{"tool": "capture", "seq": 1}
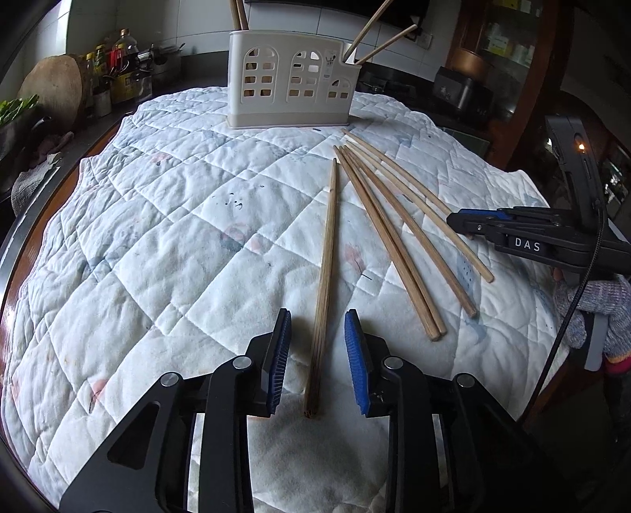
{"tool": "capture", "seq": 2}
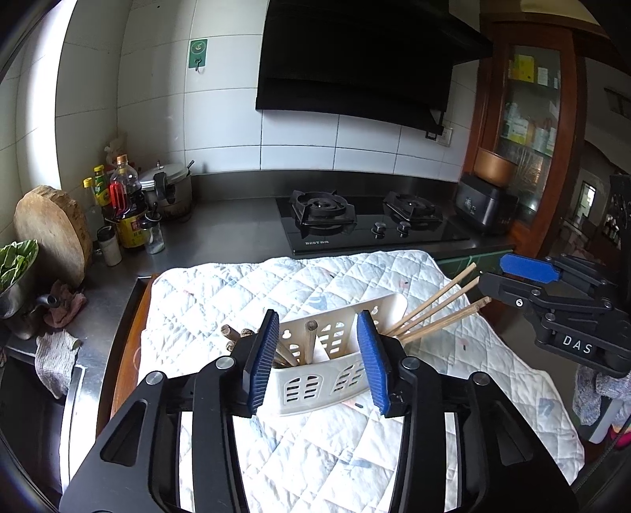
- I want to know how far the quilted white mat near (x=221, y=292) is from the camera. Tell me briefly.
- It's roughly 48.4 cm from the lens.
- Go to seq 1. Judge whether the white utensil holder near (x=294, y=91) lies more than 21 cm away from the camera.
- Yes
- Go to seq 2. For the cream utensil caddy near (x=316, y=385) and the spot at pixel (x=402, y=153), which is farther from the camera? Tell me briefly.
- The farther one is the spot at pixel (x=402, y=153).
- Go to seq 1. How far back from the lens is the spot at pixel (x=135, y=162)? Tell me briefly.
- Approximately 21.5 cm.
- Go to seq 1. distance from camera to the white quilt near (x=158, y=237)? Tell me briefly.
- The depth is 15.1 cm.
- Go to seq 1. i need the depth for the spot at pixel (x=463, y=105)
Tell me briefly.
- Close to 83.2 cm.
